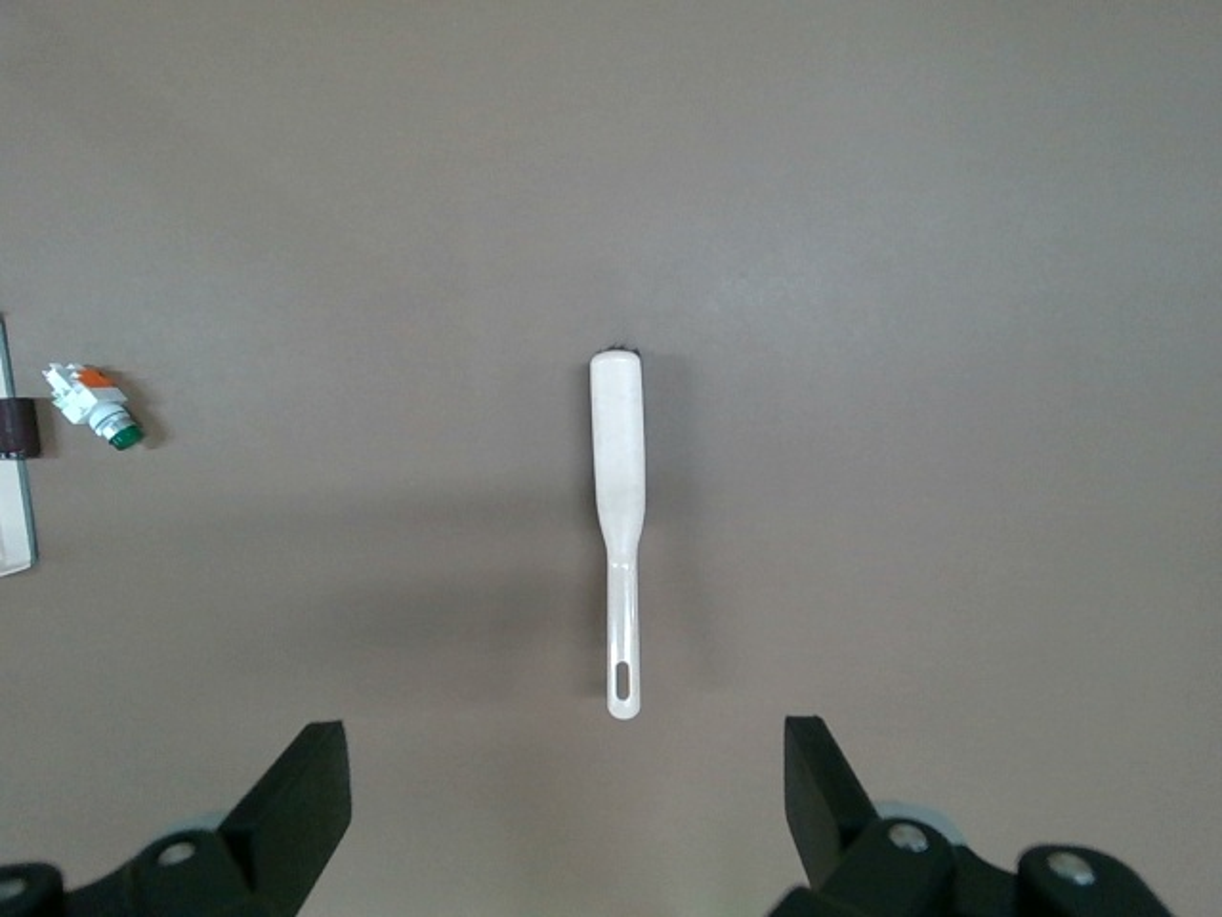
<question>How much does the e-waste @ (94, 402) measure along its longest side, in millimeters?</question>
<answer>91 mm.</answer>
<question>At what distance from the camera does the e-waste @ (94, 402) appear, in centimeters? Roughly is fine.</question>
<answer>60 cm.</answer>
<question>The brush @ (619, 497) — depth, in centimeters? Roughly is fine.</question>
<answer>56 cm.</answer>
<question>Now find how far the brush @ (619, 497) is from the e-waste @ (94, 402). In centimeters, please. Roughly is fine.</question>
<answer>44 cm.</answer>
